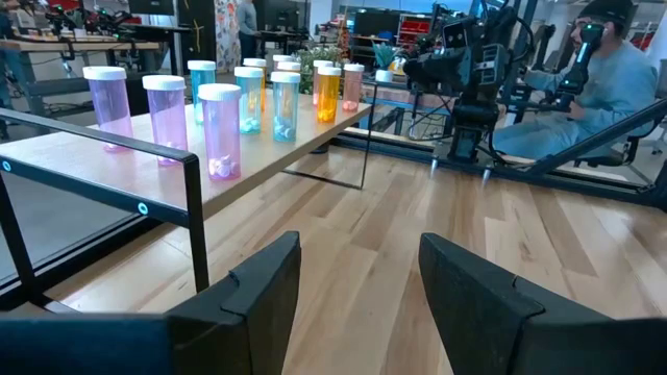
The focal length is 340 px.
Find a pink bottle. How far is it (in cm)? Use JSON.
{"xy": [219, 94], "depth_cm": 20.8}
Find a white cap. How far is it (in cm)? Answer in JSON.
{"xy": [98, 73], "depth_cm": 24.1}
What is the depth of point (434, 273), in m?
0.094
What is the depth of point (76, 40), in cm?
285.5
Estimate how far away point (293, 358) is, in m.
0.283
